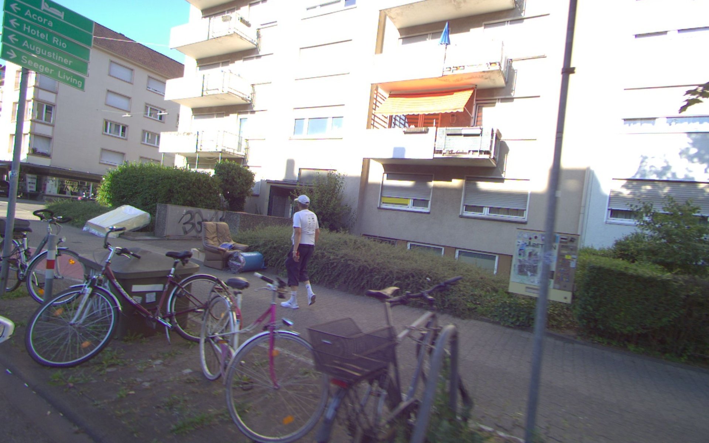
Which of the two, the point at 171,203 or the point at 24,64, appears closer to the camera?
the point at 24,64

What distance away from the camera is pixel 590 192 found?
38.0 ft

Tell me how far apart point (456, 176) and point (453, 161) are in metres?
0.91

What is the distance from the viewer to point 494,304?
6492 mm

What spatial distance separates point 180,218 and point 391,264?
8.92 m

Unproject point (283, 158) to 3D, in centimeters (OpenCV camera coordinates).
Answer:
(-352, -340, 1756)

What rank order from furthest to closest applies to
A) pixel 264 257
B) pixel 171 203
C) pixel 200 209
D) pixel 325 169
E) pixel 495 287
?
pixel 325 169
pixel 171 203
pixel 200 209
pixel 264 257
pixel 495 287

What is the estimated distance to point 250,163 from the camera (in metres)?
18.7

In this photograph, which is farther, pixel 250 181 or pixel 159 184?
pixel 250 181

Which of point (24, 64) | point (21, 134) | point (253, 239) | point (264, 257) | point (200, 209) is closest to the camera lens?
point (24, 64)

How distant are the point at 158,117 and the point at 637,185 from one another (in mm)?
43433

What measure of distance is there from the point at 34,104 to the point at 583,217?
4082cm

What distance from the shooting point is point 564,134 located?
2.22m

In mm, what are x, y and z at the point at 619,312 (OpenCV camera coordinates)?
(3645, 1077, 5048)

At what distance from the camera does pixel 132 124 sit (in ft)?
124

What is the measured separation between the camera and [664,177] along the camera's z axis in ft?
35.0

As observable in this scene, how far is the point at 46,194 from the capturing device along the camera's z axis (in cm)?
3216

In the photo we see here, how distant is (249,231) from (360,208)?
266 inches

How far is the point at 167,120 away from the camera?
4084 centimetres

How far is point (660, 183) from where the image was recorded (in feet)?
35.5

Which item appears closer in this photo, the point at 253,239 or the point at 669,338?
the point at 669,338

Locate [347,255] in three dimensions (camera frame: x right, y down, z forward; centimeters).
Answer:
(-19, 49, 775)

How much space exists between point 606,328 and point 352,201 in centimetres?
1120
